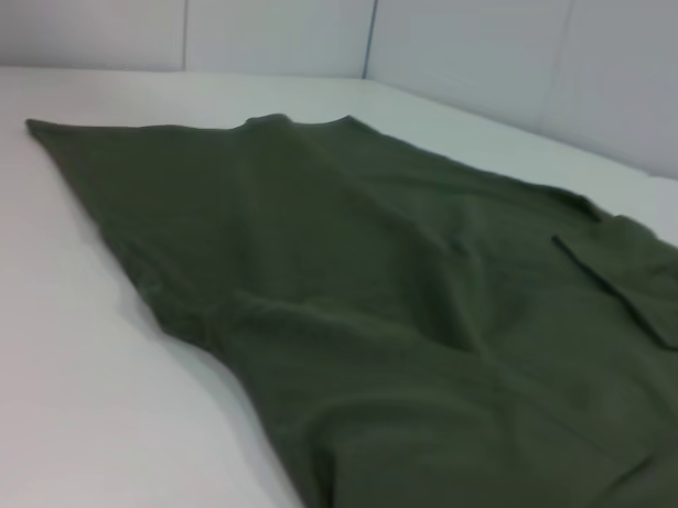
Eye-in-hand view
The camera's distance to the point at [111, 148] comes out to 25 inches.
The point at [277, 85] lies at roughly 43 inches from the camera.
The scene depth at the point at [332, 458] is 11 inches.
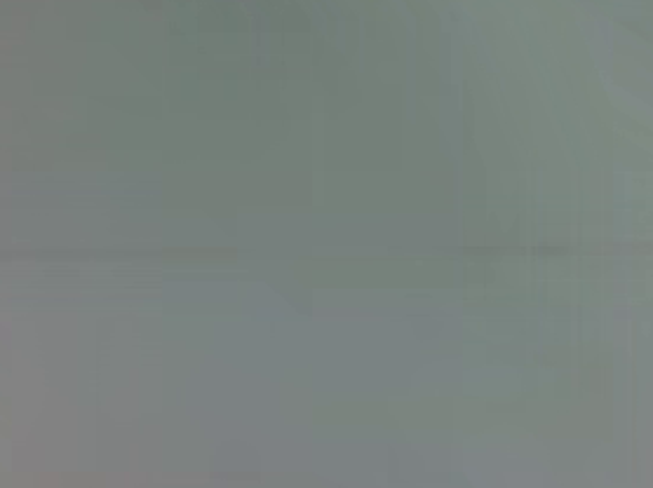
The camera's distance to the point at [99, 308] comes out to 13 inches.
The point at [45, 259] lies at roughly 14 inches from the camera.
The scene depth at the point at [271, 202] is 16 inches.
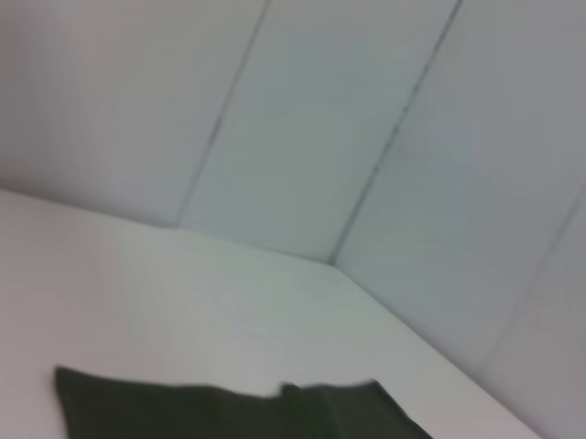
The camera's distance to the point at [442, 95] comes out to 42 inches.
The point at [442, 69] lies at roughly 42 inches from the camera.
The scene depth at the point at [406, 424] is 25 inches.
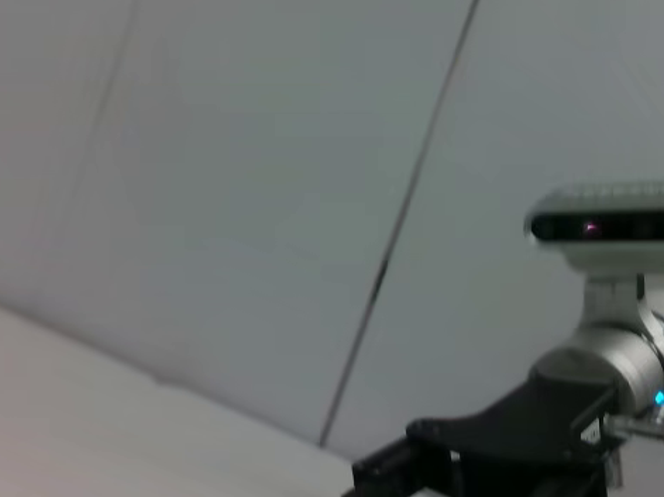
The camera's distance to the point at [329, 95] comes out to 36 inches.
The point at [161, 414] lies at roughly 32 inches from the camera.
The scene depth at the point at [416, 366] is 34 inches.
